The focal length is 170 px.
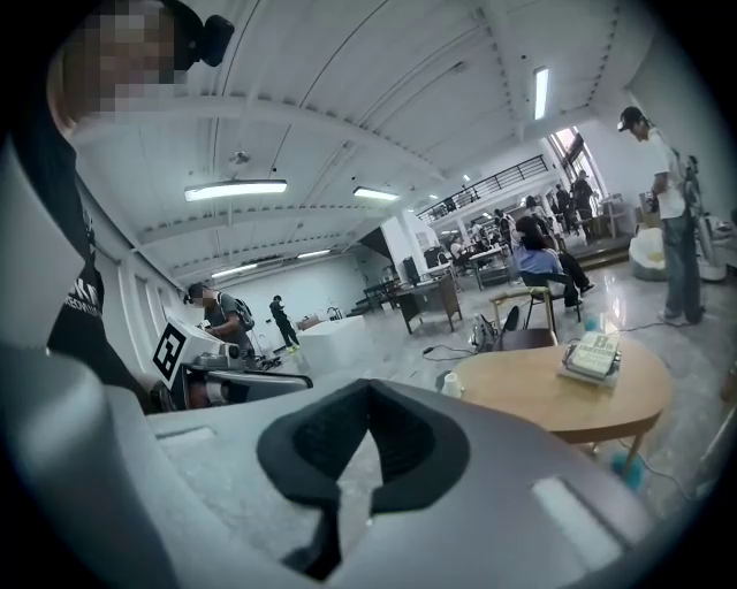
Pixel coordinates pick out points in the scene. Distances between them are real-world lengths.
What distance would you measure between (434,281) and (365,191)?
1937 mm

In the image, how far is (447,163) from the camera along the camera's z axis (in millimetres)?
3083

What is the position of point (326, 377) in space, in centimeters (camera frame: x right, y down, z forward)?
(-63.1, 122.3, 234.7)

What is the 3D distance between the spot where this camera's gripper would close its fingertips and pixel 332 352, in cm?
259.3

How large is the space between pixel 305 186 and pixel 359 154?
1.011 m

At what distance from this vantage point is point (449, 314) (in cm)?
227.7

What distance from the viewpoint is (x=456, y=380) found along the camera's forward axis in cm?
65.7

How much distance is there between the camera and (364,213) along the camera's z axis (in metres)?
4.280

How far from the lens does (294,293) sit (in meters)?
4.743

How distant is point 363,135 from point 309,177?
106.8 centimetres

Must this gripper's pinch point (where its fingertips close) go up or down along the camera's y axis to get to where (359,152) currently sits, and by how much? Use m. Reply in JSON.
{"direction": "up", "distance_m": 2.144}

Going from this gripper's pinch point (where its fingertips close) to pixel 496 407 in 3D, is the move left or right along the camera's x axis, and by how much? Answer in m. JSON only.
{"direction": "right", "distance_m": 0.497}

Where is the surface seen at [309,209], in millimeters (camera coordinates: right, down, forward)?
(-1228, -1709, 3212)

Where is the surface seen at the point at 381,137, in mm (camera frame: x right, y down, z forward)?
(166, -2183, 1927)

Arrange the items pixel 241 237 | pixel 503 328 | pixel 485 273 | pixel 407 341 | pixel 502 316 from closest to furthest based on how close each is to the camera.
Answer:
1. pixel 503 328
2. pixel 502 316
3. pixel 407 341
4. pixel 241 237
5. pixel 485 273

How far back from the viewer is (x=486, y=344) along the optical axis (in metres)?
1.417

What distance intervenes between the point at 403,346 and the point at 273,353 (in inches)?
163.47

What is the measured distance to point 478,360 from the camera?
844 mm

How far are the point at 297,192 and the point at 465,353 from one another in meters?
3.371

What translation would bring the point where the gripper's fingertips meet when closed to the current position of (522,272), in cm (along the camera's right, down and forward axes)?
(142.3, -25.8, 119.7)

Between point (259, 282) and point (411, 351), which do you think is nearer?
point (411, 351)

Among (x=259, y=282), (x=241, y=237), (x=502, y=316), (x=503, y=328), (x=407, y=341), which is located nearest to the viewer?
(x=503, y=328)

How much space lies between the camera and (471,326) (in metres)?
2.219

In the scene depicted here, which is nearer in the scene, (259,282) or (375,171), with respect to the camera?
(375,171)

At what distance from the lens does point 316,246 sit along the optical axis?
15.784 ft

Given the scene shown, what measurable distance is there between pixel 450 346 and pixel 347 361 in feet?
4.990

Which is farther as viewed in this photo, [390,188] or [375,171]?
[390,188]
